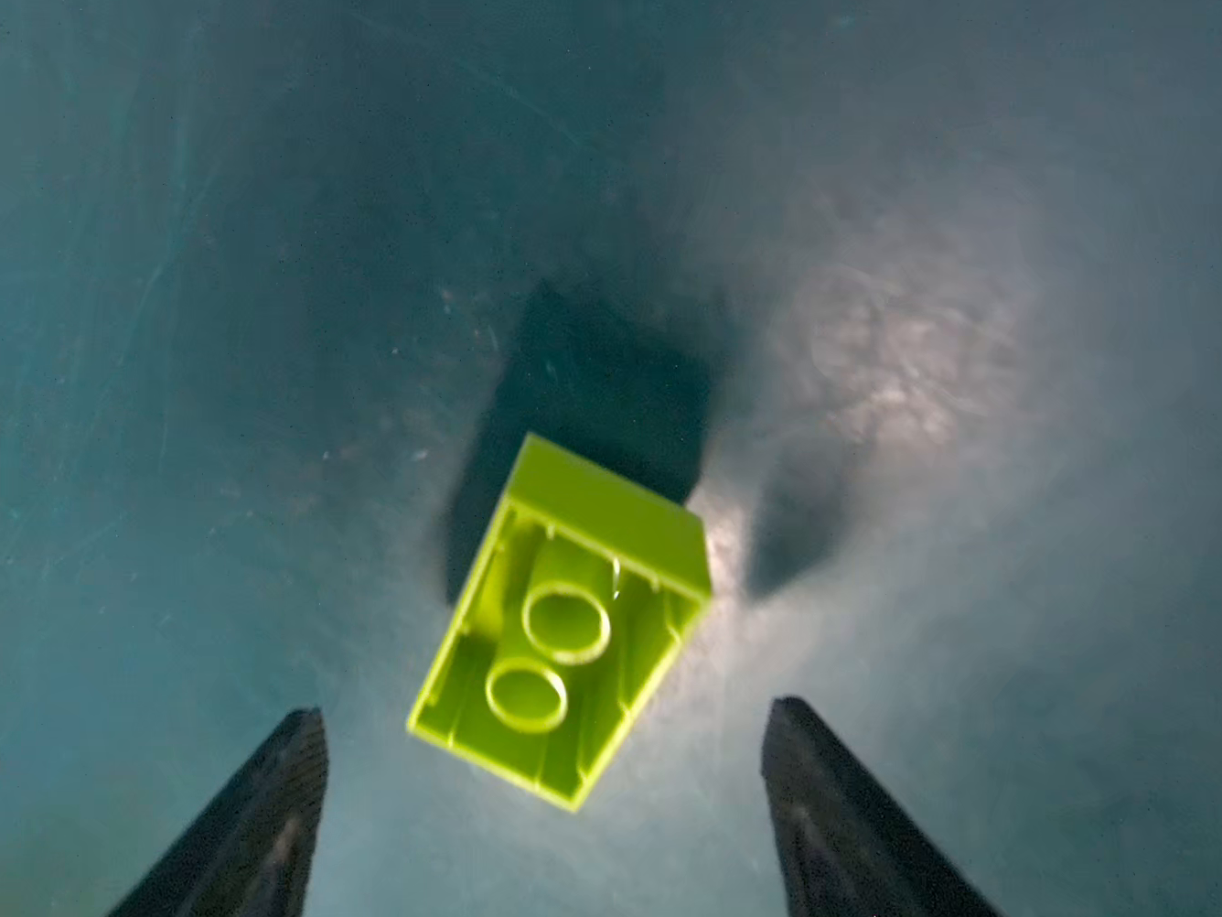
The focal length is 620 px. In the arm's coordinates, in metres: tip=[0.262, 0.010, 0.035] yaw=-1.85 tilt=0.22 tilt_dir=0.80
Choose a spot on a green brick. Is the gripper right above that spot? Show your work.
Green brick: pixel (558, 620)
Where the gripper would land: (521, 712)
Offset right in the picture ~ 0.005 m
Offset up in the picture ~ 0.017 m
Picture right, in the arm's axes = (cos(yaw), sin(yaw)) = (cos(-1.85), sin(-1.85)) = (-0.276, -0.961)
Picture up, in the arm's axes = (-sin(yaw), cos(yaw)) = (0.961, -0.276)
Move = offset right * picture right + offset up * picture up = 0.005 * (-0.276, -0.961) + 0.017 * (0.961, -0.276) = (0.015, -0.009) m
Goal = tip + move = (0.262, 0.010) + (0.015, -0.009) = (0.277, 0.001) m
Length of the move = sqrt(0.015**2 + (-0.009)**2) = 0.017 m
Lined up (within 0.02 m)? 0.017 < 0.02, so yes
